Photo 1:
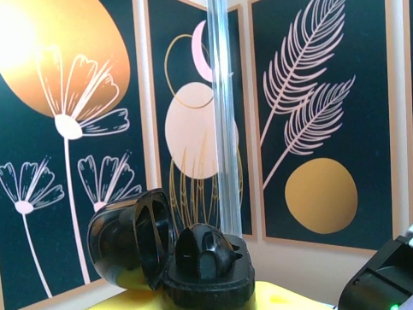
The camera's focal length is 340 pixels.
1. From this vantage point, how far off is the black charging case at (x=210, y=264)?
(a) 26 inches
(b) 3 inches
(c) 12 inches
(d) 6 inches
(b) 3 inches
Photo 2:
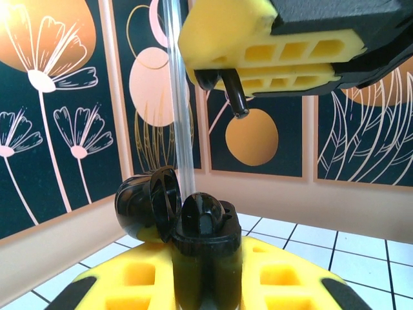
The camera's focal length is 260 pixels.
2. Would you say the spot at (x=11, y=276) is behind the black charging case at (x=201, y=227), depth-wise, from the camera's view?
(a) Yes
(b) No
(a) Yes
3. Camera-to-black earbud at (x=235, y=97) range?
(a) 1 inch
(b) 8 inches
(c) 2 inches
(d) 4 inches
(d) 4 inches
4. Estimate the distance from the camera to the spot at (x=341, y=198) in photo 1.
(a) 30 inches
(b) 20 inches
(a) 30 inches
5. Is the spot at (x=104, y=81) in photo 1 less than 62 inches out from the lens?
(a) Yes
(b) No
(a) Yes
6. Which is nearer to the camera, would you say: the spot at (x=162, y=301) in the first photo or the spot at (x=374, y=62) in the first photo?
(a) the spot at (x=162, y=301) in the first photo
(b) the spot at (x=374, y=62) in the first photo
(a) the spot at (x=162, y=301) in the first photo
